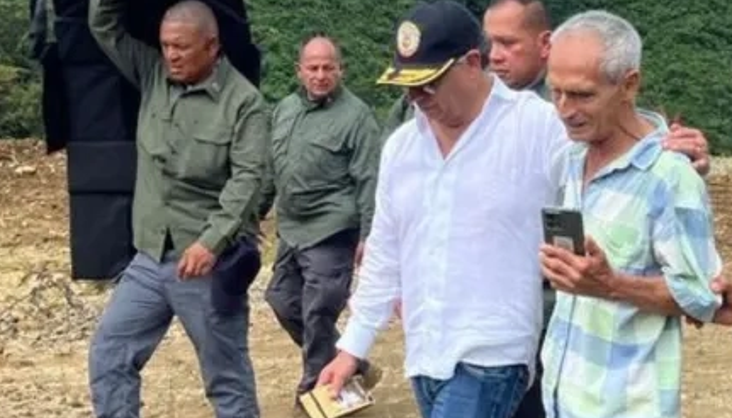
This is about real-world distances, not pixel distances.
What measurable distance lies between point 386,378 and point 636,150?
16.7ft

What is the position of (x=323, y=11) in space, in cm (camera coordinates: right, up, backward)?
(-136, 635, -4661)

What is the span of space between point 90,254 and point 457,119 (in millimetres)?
2308

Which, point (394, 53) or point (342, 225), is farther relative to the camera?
point (342, 225)

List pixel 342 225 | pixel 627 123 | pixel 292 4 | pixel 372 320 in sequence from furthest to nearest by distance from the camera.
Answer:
pixel 292 4 > pixel 342 225 > pixel 372 320 > pixel 627 123

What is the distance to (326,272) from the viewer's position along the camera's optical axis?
6.88m

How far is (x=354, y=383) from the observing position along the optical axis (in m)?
6.47

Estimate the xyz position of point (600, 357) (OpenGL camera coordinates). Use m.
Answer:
(0.51, -0.32, -3.15)

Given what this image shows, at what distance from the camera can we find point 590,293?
3001 millimetres

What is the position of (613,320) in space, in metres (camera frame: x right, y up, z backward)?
(0.54, -0.24, -3.13)

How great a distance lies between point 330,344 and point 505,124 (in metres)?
3.39

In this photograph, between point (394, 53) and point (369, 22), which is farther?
point (369, 22)

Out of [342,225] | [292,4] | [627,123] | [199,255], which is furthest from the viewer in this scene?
[292,4]

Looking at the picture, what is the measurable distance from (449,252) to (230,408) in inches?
80.7

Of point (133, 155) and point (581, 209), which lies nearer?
point (581, 209)

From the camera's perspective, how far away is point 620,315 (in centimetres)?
312

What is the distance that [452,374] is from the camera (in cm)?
362

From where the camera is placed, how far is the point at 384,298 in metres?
3.97

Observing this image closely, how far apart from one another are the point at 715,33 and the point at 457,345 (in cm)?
4713

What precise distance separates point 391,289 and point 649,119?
98 cm

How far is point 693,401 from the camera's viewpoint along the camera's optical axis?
728cm

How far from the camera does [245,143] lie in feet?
17.1

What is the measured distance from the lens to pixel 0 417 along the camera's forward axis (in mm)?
7543
